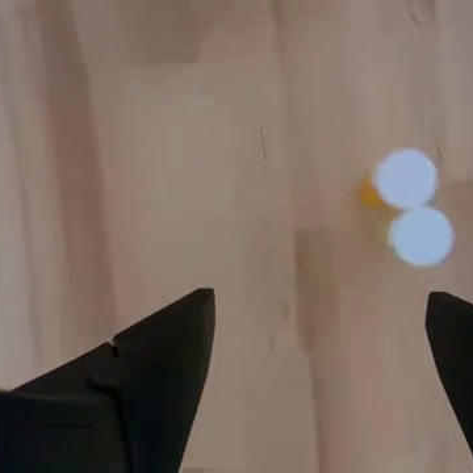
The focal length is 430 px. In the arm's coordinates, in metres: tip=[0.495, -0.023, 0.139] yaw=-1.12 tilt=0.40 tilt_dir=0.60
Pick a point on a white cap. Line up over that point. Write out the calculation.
White cap: pixel (421, 229)
Where the gripper would land: (324, 285)
Error right in the picture ≈ 0.042 m
Error up in the picture ≈ 0.027 m
Picture right, in the arm's axes = (cos(yaw), sin(yaw)) = (cos(-1.12), sin(-1.12)) = (0.436, -0.900)
Picture up, in the arm's axes = (-sin(yaw), cos(yaw)) = (0.900, 0.436)
Move = error right × picture right + error up × picture up = 0.042 × (0.436, -0.900) + 0.027 × (0.900, 0.436) = (0.043, -0.026) m
Goal = tip + move = (0.495, -0.023) + (0.043, -0.026) = (0.538, -0.049) m
Length of the move = √(0.043² + (-0.026)²) = 0.050 m
Lined up to begin with (within 0.02 m)? 0.050 ≥ 0.02, so no
